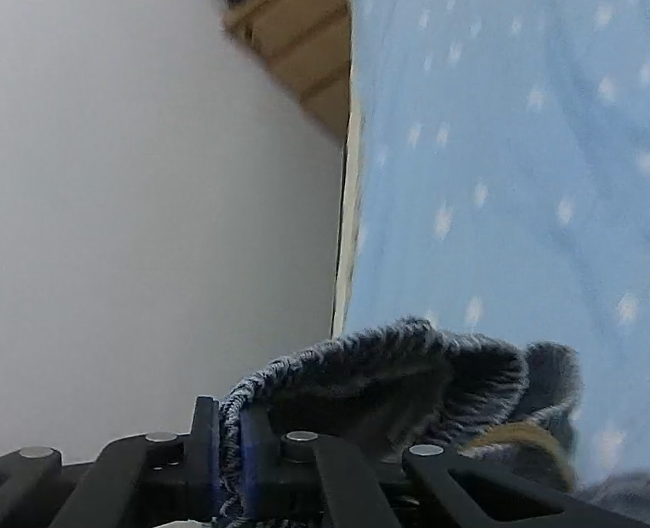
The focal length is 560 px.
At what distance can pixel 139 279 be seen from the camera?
100.8 cm

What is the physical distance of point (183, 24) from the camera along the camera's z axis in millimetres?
1271

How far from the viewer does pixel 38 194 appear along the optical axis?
88.2 centimetres

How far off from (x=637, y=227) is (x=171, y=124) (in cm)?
95.7

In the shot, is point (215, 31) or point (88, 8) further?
point (215, 31)

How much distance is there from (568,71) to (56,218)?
0.820 m

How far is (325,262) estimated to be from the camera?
1.456m

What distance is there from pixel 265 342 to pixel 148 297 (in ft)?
0.997

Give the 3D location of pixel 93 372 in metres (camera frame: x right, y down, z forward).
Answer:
(-0.384, 0.183, 0.889)

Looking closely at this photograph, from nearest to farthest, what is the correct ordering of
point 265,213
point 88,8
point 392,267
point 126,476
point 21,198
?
1. point 126,476
2. point 392,267
3. point 21,198
4. point 88,8
5. point 265,213

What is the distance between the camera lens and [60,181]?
920 millimetres

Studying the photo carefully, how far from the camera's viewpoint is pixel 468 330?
571mm

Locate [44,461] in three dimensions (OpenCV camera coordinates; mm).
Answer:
(-43, 31, 78)

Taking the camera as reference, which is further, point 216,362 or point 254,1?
point 254,1

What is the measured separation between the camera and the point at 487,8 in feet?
2.546

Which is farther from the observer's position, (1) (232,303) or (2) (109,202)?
(1) (232,303)

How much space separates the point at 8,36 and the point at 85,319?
0.554 meters

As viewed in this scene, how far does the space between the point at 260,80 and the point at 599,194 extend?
1.095 m

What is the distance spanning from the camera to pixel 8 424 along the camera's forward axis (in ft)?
2.458

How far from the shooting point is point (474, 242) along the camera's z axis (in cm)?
61.9

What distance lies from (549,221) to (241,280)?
0.771 metres

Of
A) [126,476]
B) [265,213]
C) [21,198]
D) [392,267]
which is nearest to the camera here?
[126,476]

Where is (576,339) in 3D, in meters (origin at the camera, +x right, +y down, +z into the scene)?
(0.232, 0.067, 0.486)
